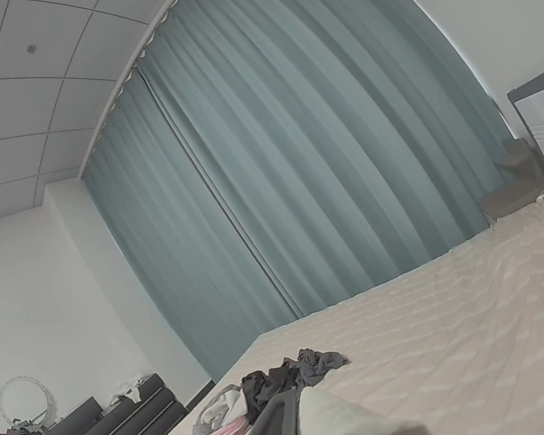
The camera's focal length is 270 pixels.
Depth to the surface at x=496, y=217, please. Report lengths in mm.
About 1056 mm from the camera.

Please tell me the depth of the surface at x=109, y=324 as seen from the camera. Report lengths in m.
Roughly 2.592 m.

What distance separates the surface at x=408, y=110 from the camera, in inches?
The depth is 53.4 in.

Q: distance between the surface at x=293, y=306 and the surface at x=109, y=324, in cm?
207.8 cm or so.

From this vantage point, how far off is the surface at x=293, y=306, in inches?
Maybe 76.4 in.

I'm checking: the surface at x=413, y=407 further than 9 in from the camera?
yes

